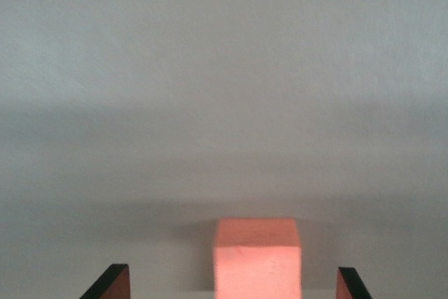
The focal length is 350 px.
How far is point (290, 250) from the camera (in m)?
0.239
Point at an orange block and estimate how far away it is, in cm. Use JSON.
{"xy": [258, 271], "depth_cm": 23.9}
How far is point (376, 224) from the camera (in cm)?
29.5
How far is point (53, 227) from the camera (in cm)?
29.4
